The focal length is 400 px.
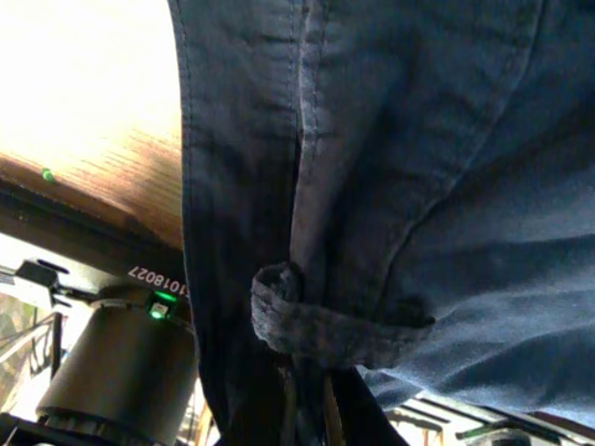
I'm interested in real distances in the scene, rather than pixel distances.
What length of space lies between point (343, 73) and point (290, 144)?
2.9 cm

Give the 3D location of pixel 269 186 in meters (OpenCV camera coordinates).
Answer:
(-0.009, -0.012, 0.138)

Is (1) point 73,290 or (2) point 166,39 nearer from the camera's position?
(2) point 166,39

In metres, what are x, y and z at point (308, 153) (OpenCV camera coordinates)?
(0.003, -0.022, 0.124)

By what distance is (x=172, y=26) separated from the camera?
122mm

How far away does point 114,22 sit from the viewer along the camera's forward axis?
12.9 centimetres

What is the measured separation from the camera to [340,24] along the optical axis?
0.356ft

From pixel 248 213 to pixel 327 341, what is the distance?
59 mm

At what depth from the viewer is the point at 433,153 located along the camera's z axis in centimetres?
12.2

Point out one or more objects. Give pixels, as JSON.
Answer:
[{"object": "turned-up cuff", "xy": [332, 323]}]

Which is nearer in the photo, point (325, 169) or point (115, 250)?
point (325, 169)

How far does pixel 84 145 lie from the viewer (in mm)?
173

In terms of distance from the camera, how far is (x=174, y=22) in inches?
4.77

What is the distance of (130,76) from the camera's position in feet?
0.469

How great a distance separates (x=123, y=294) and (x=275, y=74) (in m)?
0.143

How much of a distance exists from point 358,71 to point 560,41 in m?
0.053

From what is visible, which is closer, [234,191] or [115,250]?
[234,191]

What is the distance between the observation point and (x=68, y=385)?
19.1 cm
